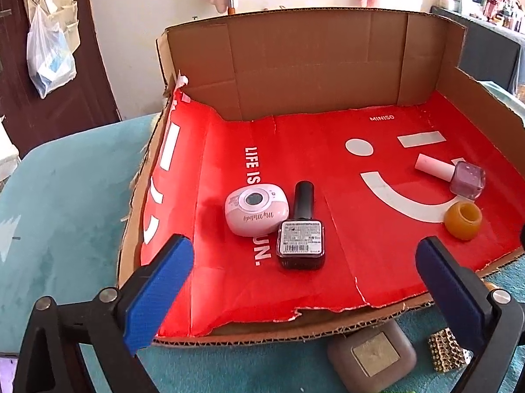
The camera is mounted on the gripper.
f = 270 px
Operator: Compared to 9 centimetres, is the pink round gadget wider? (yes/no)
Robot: No
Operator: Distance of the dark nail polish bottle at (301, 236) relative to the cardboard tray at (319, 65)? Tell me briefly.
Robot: Around 20.7 centimetres.
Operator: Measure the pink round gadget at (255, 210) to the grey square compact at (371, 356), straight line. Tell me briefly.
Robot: Roughly 13.4 centimetres in a straight line.
